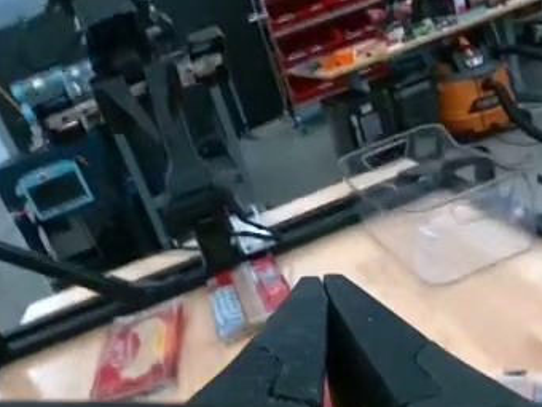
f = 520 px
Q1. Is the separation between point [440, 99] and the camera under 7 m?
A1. Yes

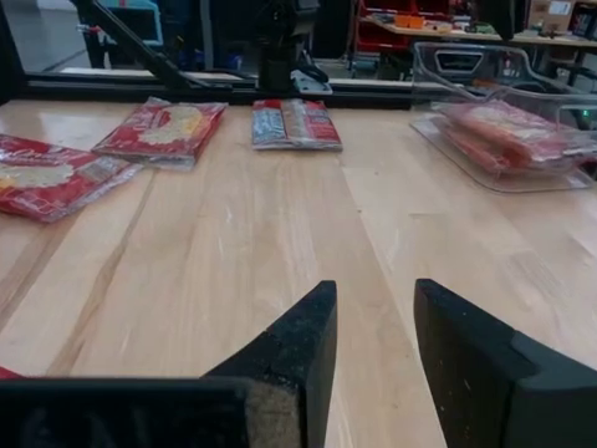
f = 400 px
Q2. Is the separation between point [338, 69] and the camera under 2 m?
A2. No

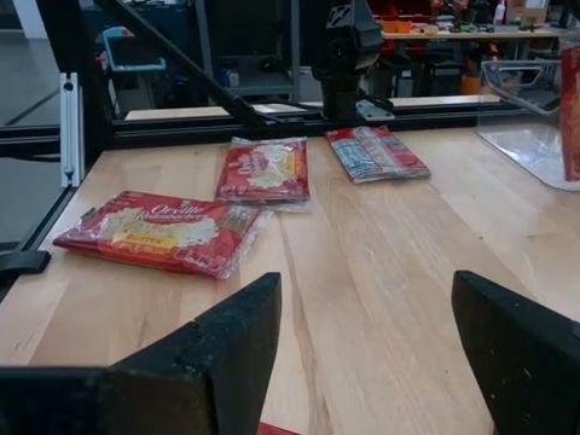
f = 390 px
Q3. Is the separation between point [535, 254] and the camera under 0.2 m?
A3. No

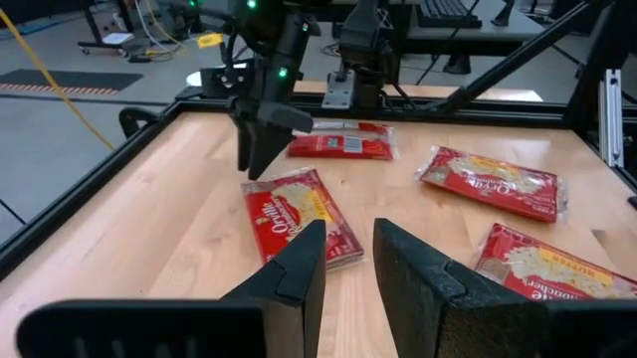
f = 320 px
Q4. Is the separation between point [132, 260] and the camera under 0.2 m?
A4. No

